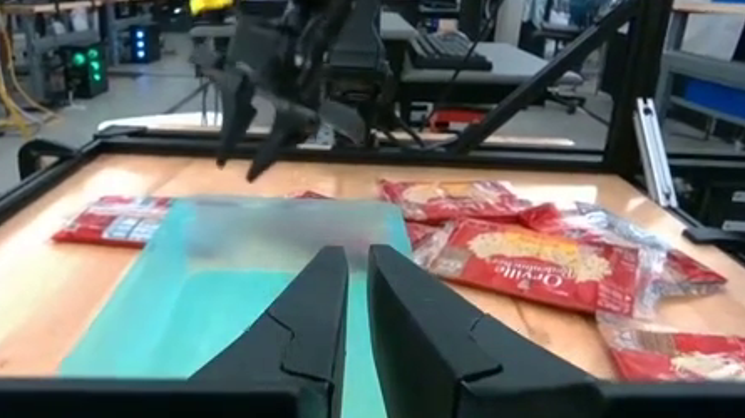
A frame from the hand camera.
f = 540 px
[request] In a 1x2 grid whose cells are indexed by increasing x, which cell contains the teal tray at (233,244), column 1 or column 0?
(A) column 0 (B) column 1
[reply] A
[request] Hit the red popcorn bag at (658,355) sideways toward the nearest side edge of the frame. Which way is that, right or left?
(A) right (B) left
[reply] A
